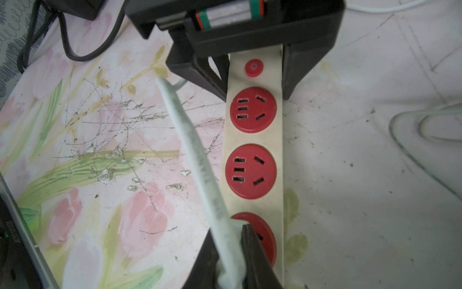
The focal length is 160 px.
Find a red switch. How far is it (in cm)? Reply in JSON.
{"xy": [253, 67], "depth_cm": 13.7}
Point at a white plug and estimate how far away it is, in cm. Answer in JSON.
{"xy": [231, 272], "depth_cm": 6.4}
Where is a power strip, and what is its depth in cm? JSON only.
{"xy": [253, 138], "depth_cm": 12.1}
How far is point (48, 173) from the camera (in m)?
0.24
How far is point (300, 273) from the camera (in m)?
0.12
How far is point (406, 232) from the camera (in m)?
0.11
